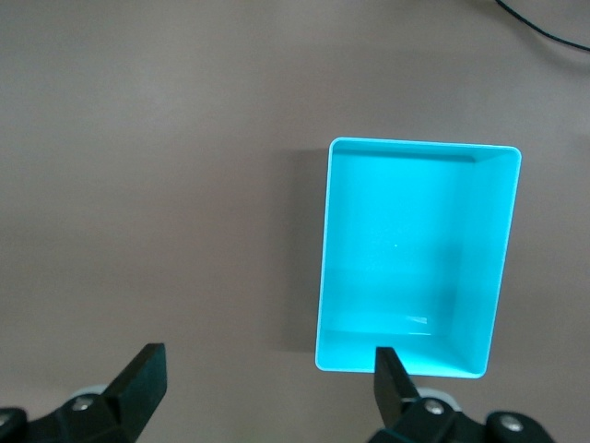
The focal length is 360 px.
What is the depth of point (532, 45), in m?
0.51
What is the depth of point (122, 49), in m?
0.52
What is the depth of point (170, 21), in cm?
50.9
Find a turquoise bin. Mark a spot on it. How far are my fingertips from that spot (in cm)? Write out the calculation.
Where the fingertips would meet: at (273, 353), depth ≈ 16.4 cm
Turquoise bin: at (418, 211), depth ≈ 55.5 cm
Forward = object depth − fingertip depth = 55.5 − 16.4 = 39.1 cm
Right of the fingertips ≈ 20.1 cm
Down from the fingertips ≈ -7.7 cm
Total distance = √(forward² + right² + down²) = √(39.1² + 20.1² + (-7.7)²) = 44.6 cm
